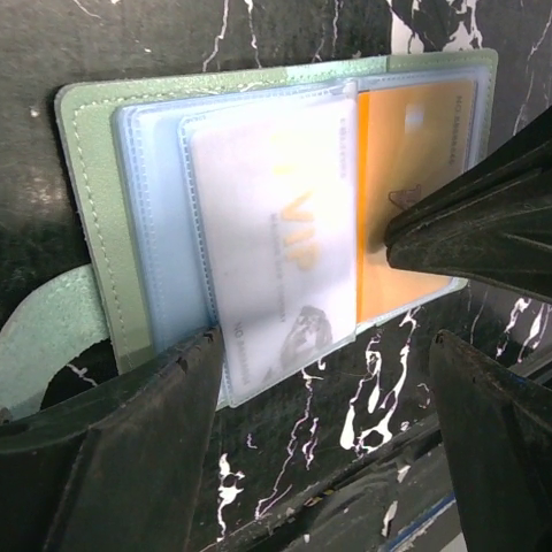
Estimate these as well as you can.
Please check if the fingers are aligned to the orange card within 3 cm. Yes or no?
no
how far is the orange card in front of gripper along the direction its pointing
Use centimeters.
Looks like 7.2 cm.
